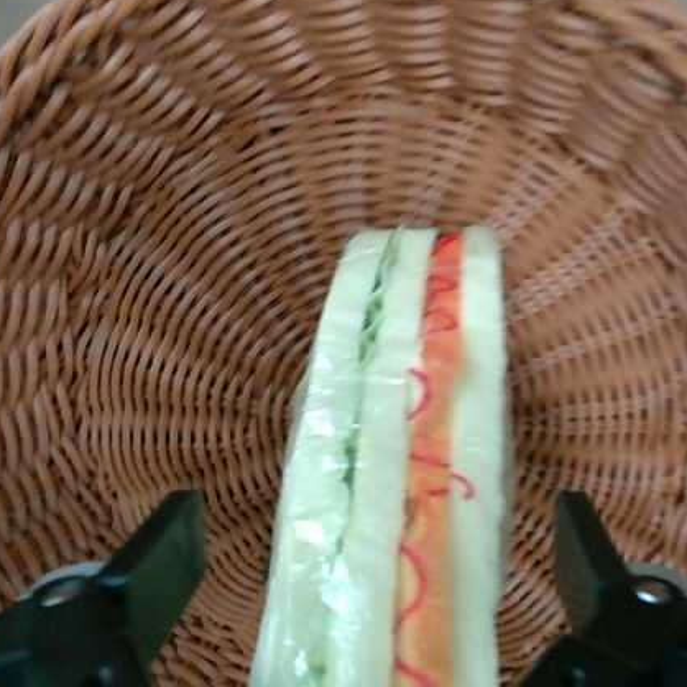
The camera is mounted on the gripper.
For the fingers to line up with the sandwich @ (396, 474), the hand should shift 0.4 centimetres right.
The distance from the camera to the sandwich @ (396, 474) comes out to 14.4 centimetres.
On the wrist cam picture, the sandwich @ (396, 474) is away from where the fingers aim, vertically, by 1.6 centimetres up.
